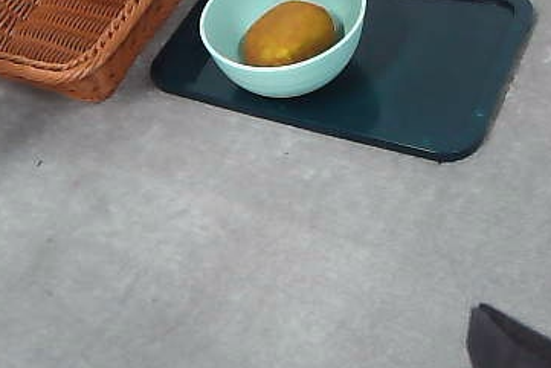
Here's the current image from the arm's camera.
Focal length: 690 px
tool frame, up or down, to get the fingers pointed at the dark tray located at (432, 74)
In the tool frame, pointing straight at the dark tray located at (432, 74) requires the gripper to move down.

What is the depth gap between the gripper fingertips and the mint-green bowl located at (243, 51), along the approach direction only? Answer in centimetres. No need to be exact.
Around 41 centimetres forward.

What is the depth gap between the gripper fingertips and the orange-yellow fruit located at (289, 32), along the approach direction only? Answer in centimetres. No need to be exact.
Around 39 centimetres forward.

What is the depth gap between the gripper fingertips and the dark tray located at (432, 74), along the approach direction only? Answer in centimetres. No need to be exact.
Around 38 centimetres forward.

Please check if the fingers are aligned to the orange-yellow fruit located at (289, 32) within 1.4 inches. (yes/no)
No.

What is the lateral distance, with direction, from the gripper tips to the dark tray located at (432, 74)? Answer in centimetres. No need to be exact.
16 centimetres to the right, approximately.

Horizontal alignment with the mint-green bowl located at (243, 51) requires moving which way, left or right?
Right, as far as I can tell.

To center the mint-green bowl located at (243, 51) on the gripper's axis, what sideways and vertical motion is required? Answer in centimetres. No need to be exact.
It's 2 centimetres to the right and 4 centimetres down in the gripper's frame.

